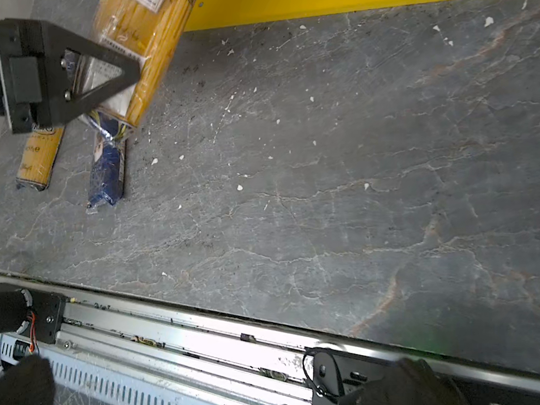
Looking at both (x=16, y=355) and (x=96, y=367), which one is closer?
(x=96, y=367)

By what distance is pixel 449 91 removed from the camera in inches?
15.67

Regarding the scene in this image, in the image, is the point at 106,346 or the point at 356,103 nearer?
the point at 356,103

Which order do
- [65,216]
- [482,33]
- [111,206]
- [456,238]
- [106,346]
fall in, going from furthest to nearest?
[65,216] > [111,206] > [106,346] > [482,33] > [456,238]

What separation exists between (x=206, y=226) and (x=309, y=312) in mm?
168

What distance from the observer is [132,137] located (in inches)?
21.90

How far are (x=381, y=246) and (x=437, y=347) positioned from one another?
0.097 metres

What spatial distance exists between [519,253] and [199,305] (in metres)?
0.343

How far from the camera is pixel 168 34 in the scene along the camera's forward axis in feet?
0.904

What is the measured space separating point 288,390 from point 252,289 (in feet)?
0.345

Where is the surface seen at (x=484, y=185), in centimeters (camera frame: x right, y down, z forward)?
(20.5, -1.8, 37.3)

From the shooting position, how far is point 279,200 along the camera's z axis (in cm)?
44.4

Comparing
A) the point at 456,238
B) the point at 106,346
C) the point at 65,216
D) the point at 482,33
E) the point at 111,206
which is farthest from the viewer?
the point at 65,216

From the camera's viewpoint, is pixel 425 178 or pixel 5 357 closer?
pixel 425 178

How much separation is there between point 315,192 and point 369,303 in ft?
0.413

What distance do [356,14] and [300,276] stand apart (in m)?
0.318

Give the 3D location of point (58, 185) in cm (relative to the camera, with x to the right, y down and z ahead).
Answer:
(-40.0, -3.0, 60.5)

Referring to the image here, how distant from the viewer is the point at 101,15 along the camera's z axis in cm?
25.5

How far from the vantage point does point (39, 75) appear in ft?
0.663

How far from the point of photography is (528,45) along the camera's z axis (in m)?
0.381

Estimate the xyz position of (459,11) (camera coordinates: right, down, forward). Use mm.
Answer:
(208, -203, 410)

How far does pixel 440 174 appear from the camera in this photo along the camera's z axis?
0.387 meters

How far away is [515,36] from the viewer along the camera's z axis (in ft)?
1.267
